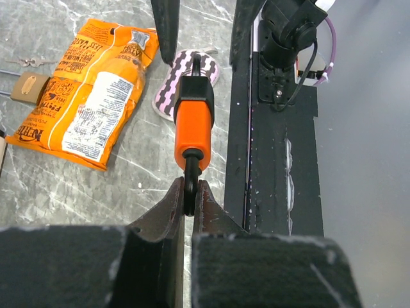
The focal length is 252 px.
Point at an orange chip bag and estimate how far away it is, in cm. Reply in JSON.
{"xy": [89, 96], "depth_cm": 40.3}
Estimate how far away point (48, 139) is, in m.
0.373
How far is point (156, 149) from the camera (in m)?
0.416
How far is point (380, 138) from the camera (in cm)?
45.4
